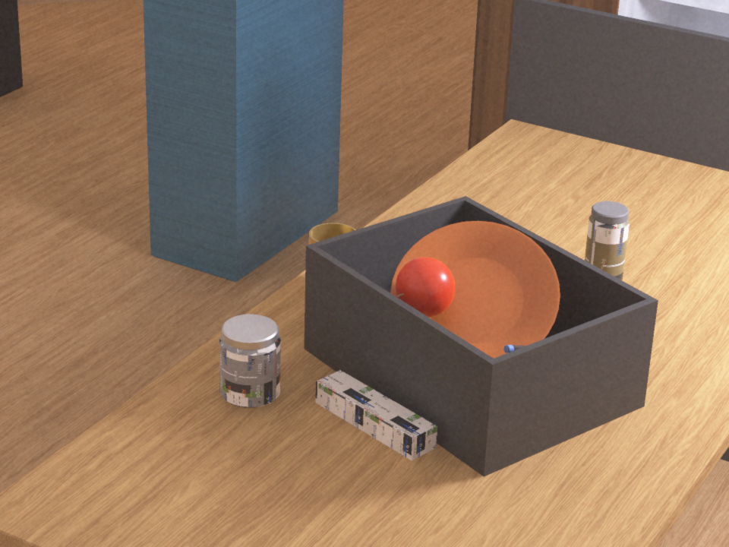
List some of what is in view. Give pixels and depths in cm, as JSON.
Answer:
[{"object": "box", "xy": [377, 415], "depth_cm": 222.5}]

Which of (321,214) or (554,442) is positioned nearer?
(554,442)

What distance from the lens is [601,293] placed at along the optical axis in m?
2.328

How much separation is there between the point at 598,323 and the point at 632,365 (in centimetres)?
12.0

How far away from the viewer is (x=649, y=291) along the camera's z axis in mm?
2640

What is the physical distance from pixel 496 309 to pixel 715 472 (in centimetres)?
114.1

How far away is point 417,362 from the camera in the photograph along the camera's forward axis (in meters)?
2.221

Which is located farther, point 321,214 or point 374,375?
point 321,214

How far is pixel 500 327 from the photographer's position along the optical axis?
90.66 inches

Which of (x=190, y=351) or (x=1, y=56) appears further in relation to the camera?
(x=1, y=56)

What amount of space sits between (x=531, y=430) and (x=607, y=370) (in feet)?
0.462

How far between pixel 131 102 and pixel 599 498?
303.1 cm

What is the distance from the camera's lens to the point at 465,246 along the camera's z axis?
236.2 cm

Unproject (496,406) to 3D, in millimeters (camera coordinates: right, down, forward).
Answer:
(168, 170, 2127)

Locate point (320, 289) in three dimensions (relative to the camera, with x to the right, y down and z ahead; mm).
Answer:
(-63, 22, 2366)

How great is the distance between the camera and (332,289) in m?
2.339

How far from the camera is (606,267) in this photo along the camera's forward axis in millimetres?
2569

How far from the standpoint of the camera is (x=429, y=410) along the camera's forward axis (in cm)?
222.8
